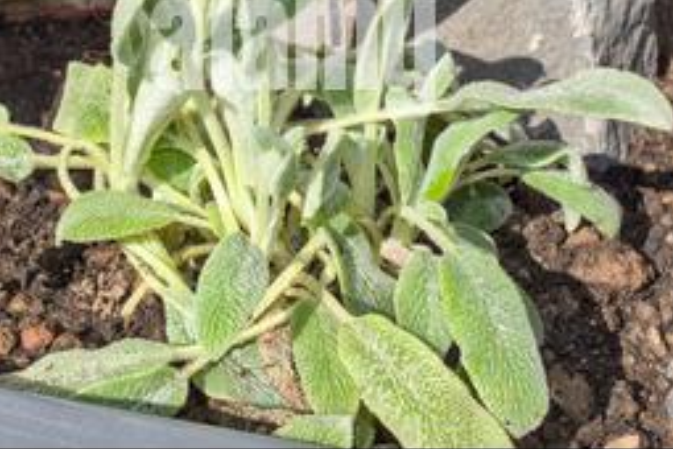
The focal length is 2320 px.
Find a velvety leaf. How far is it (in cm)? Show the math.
Location: (494, 339)
Edges: (460, 246), (531, 429)
Span in the image = sqrt((531 - 460)^2 + (429 - 246)^2) = 196 px
Actual span ≈ 8.4 cm
Depth = focal length * actual span / span in the image = 2320 * 8.4 / 196 = 99.4 cm
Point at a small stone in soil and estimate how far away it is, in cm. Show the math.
Location: (610, 268)
Edges: (571, 262), (650, 276)
Span in the image = sqrt((650 - 571)^2 + (276 - 262)^2) = 80 px
Actual span ≈ 3.8 cm
Depth = focal length * actual span / span in the image = 2320 * 3.8 / 80 = 110.2 cm
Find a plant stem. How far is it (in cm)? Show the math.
Location: (373, 117)
Edges: (304, 128), (449, 109)
Span in the image = sqrt((449 - 304)^2 + (128 - 109)^2) = 146 px
Actual span ≈ 6.8 cm
Depth = focal length * actual span / span in the image = 2320 * 6.8 / 146 = 108.1 cm
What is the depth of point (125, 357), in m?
1.013
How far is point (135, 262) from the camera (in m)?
1.079
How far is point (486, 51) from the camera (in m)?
1.199
